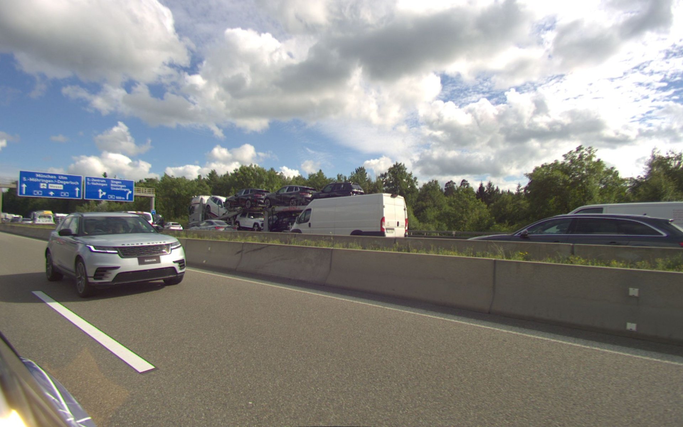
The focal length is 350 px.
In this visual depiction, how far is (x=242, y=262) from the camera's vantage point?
10.0 metres

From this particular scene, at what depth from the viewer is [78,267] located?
328 inches

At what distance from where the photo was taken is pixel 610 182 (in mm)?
29001

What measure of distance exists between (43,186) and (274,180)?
40326 millimetres

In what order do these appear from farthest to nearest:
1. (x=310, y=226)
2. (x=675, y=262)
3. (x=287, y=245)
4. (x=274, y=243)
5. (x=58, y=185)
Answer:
(x=58, y=185) > (x=310, y=226) > (x=274, y=243) > (x=287, y=245) > (x=675, y=262)

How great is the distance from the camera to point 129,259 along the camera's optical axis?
9044mm

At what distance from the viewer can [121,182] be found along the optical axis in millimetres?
71875

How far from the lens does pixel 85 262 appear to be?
27.8ft

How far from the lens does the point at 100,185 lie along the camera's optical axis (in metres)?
68.9

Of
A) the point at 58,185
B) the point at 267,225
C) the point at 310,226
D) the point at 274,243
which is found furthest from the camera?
the point at 58,185

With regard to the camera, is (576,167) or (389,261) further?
(576,167)

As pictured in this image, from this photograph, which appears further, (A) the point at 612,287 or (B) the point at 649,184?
(B) the point at 649,184

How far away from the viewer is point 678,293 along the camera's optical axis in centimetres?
416

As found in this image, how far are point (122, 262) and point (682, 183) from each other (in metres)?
36.5

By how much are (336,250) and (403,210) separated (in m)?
8.71

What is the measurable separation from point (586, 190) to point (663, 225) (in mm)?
27677

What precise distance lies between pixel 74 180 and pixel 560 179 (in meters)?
76.5

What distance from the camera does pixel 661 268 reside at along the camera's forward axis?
4.34 meters

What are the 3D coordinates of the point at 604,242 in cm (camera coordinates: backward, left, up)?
(-690, -522, -57)

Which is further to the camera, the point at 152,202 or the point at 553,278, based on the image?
the point at 152,202

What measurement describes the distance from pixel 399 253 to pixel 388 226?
8.19m

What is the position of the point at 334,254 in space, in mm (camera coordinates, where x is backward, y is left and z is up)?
(-7798, 40, -907)

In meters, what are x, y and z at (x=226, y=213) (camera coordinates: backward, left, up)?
(-30.01, 9.24, -0.12)
